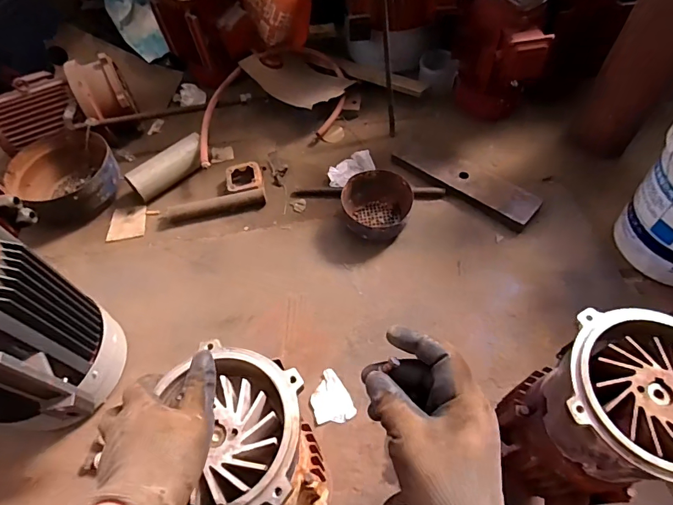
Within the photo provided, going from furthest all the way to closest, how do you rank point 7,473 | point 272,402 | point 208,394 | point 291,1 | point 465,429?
point 291,1 → point 7,473 → point 272,402 → point 208,394 → point 465,429

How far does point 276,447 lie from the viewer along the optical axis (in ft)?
1.291

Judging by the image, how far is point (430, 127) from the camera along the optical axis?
4.432ft

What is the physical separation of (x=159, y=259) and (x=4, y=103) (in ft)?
2.096

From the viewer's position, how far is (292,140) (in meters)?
1.300

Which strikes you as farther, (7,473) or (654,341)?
(7,473)

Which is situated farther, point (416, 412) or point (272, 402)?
point (272, 402)

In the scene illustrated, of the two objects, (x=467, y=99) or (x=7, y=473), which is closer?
(x=7, y=473)

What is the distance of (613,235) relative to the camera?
3.614ft

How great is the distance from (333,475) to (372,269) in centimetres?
45.2

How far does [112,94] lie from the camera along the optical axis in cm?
119.0

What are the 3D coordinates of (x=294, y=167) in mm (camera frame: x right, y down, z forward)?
(-121, -248, 1221)

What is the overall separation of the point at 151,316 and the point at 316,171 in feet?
1.899

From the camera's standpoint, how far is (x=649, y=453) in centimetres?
36.4

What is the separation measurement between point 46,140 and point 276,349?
0.909 metres

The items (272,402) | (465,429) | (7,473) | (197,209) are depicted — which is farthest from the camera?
(197,209)

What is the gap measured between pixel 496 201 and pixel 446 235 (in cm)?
15.3

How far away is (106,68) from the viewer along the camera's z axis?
1195mm

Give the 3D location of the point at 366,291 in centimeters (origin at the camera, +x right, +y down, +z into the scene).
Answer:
(7.0, 9.2, 98.5)

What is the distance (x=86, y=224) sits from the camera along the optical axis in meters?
1.138

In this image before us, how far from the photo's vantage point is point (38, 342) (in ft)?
2.169

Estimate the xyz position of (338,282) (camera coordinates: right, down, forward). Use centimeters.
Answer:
(0.6, 7.2, 100.7)

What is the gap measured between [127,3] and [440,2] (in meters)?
1.043
